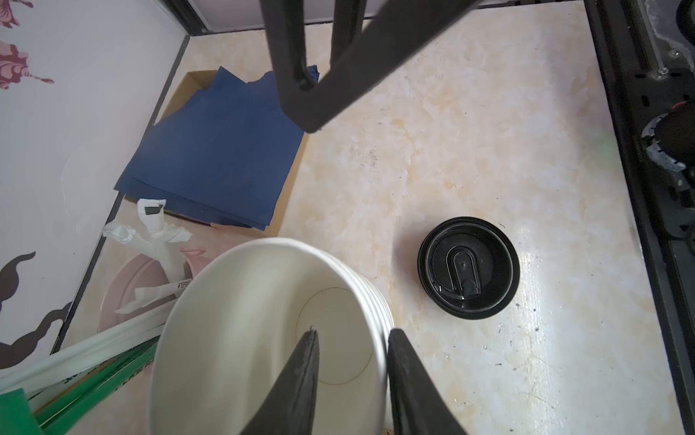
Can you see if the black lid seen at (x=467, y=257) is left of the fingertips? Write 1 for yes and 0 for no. 0
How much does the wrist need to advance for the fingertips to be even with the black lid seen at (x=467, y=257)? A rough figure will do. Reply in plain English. In the gripper's forward direction, the gap from the tips to the black lid seen at (x=467, y=257) measures 14 centimeters.
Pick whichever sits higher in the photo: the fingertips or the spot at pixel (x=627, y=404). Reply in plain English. In the photo, the fingertips appear higher than the spot at pixel (x=627, y=404).
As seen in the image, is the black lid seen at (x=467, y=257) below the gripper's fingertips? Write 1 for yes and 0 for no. 0.
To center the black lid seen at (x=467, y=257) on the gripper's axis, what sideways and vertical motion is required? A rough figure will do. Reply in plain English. Aligning the claw with the black lid seen at (x=467, y=257) in the gripper frame takes 12 centimeters right and 7 centimeters down.
